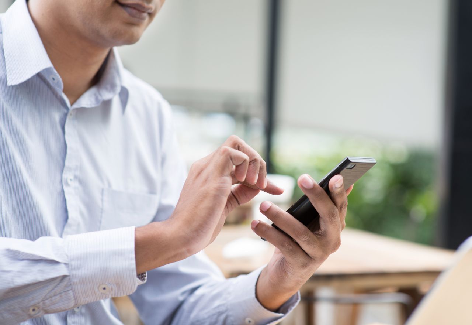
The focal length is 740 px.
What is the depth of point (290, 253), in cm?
74.8
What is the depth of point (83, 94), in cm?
89.4
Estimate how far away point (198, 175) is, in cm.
69.8
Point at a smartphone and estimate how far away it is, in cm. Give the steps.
Location: (350, 177)
Edges: (263, 239), (367, 157)
Apparent size = √((367 − 263)² + (239 − 157)²) = 132 px
Actual size ≈ 13.0 cm
Depth = focal length × actual size / apparent size = 740 × 13.0 / 132 = 72.9 cm
